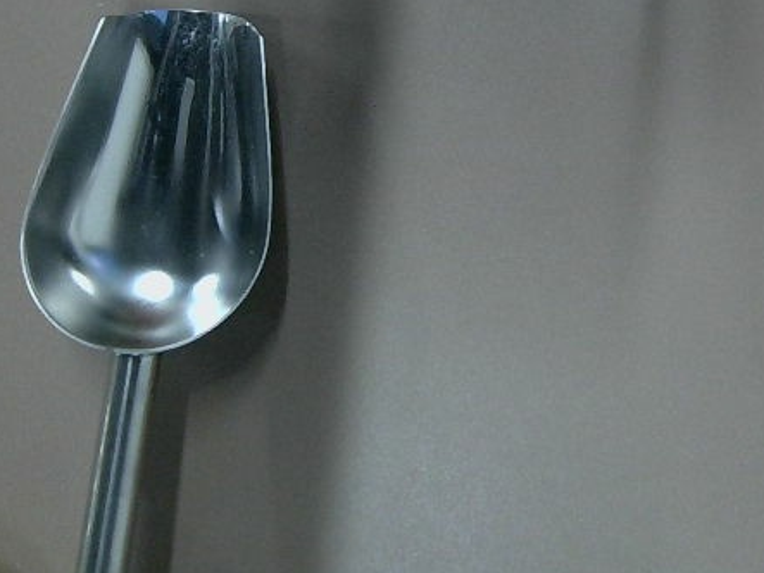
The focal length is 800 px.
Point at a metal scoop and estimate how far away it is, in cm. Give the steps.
Pixel: (147, 223)
Opposite edges: (21, 252), (217, 325)
Apparent size = sqrt((217 - 21)**2 + (325 - 252)**2) = 209 px
Physical size ~ 7.9 cm
Depth = focal length * physical size / apparent size = 800 * 7.9 / 209 = 30.2 cm
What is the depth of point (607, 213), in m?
0.351
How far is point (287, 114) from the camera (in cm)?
35.2
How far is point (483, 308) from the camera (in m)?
0.350
